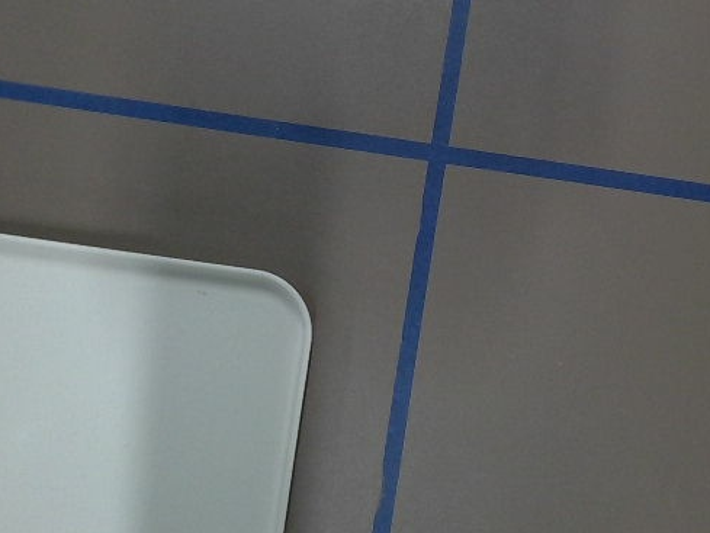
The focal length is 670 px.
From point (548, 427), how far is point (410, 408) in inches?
3.16

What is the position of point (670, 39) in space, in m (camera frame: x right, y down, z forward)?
(0.183, -0.131, 0.375)

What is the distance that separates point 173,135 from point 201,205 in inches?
1.69

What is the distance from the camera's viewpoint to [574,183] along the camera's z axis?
0.379 m

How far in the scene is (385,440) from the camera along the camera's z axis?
1.271ft

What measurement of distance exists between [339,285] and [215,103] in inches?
4.96

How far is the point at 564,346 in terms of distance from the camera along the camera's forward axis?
0.382 metres

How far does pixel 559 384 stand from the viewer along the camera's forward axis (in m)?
0.383

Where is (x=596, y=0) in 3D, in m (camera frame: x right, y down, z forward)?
(0.139, -0.154, 0.376)

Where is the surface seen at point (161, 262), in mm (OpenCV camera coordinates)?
(-109, -3, 386)

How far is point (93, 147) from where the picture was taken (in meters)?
0.389

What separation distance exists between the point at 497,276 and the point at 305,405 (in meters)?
0.132

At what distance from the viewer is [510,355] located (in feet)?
1.258

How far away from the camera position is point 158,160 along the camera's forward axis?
38.8 centimetres

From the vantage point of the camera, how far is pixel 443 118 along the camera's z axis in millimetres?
381

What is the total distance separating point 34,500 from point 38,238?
0.485ft

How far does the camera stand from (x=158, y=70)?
1.270ft

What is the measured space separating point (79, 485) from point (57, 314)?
0.321 feet
